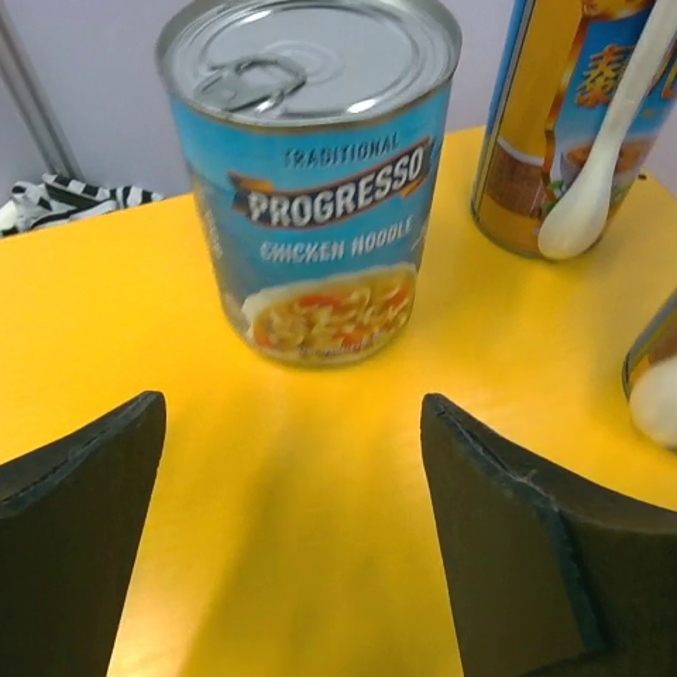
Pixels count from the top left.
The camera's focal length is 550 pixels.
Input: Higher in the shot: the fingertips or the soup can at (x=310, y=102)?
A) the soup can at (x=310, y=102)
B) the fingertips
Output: A
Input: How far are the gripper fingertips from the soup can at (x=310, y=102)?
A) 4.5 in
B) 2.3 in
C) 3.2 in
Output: C
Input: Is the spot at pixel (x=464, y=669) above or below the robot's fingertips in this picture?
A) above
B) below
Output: B
